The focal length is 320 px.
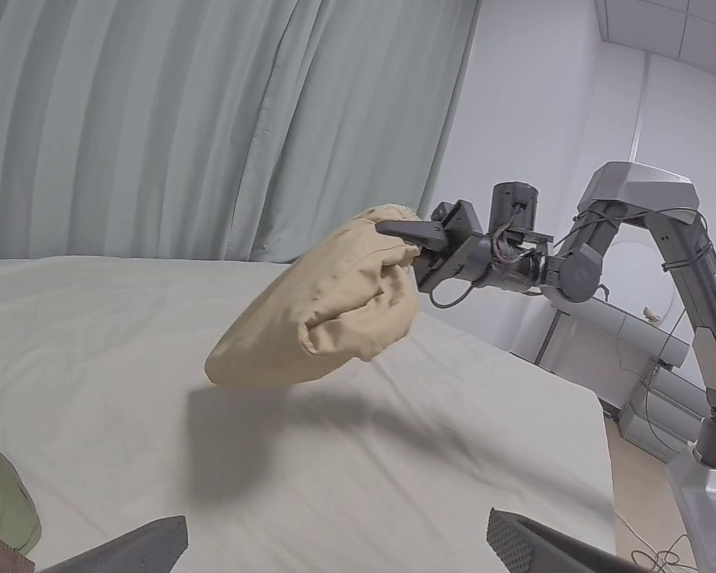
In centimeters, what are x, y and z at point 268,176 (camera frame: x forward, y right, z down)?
(133.3, -36.6, -47.0)

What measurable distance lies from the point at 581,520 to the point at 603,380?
2.49 m

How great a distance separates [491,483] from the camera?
37.8 centimetres

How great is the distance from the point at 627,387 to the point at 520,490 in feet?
8.52

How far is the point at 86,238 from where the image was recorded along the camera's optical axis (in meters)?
0.89

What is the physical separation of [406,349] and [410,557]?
58.4 cm

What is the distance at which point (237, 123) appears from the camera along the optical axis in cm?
121.0

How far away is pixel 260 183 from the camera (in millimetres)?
1324

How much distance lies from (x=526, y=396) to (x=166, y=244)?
128.8 centimetres

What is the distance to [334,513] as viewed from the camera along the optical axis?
26.8 cm

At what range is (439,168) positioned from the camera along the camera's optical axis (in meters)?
2.22

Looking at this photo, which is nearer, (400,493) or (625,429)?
(400,493)

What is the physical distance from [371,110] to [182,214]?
1.08 meters

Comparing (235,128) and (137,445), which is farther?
(235,128)

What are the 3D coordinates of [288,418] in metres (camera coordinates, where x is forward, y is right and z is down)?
(0.397, -0.091, 0.172)

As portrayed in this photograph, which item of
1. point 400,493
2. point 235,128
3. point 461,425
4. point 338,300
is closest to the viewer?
point 338,300

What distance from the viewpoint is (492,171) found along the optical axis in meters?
2.10

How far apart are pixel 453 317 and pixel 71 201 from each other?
2.16 m

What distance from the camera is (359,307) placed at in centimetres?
22.7

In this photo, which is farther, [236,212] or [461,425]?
[236,212]

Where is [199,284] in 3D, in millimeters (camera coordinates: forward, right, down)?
(884, -458, -21)

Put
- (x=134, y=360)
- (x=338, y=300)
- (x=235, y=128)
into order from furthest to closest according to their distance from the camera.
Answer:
1. (x=235, y=128)
2. (x=134, y=360)
3. (x=338, y=300)

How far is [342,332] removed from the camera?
0.20 metres
